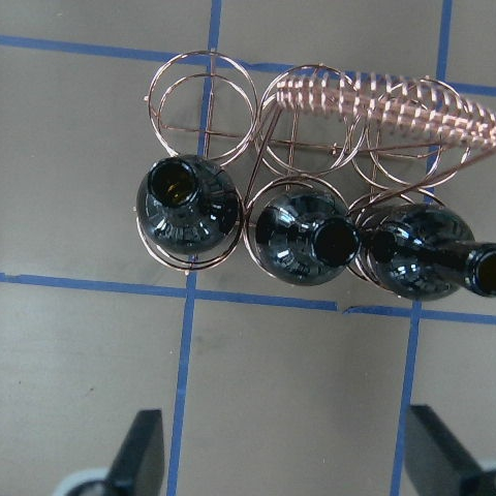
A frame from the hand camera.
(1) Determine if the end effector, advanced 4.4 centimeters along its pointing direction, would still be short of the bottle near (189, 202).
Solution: Yes.
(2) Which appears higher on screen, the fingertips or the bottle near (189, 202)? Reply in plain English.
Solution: The bottle near (189, 202) is higher in the camera image.
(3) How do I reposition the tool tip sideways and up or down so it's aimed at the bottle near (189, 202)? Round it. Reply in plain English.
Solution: To aim the arm at the bottle near (189, 202), jog it 4 centimeters to the left and 7 centimeters up.
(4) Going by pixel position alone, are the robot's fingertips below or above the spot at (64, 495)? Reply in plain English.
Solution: The robot's fingertips appear above the spot at (64, 495) in the image.
